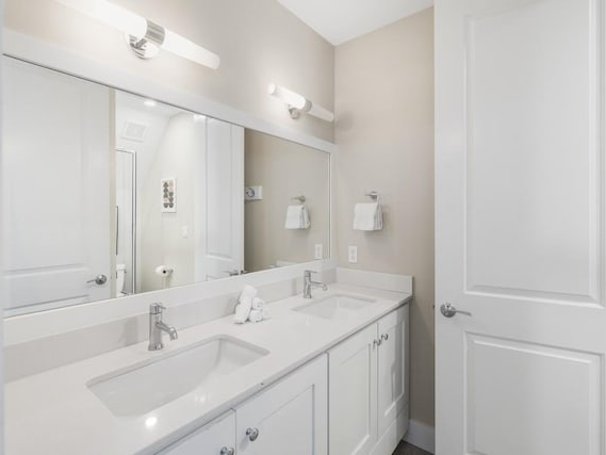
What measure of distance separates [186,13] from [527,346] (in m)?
2.02

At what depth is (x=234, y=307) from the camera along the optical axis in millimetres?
1530

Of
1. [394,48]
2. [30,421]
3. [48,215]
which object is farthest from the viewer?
[394,48]

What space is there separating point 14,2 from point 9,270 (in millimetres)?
773

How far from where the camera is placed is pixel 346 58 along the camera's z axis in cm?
219

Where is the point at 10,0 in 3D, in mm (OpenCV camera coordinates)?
(-834, -647, 933)

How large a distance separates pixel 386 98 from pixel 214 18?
3.56 feet

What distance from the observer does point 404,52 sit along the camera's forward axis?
1.93 meters

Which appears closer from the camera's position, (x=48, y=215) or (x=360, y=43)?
(x=48, y=215)

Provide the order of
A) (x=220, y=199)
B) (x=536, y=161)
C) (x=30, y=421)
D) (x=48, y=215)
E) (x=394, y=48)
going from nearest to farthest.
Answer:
(x=30, y=421) → (x=48, y=215) → (x=536, y=161) → (x=220, y=199) → (x=394, y=48)

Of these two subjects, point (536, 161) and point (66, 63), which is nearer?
point (66, 63)

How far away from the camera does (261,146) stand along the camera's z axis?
1738mm

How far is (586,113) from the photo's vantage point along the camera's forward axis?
45.9 inches

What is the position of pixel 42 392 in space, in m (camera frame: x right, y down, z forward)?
(-0.69, 0.44, 0.86)

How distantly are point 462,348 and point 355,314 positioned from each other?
0.51m

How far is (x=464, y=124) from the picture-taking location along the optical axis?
4.61ft

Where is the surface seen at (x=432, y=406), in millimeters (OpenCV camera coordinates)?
(765, 1050, 1830)

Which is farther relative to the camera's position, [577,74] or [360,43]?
[360,43]

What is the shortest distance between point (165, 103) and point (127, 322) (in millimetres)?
855

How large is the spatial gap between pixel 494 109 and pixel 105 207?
5.26 feet

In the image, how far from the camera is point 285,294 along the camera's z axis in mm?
1842

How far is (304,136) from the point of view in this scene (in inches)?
78.2

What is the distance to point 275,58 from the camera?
179 cm
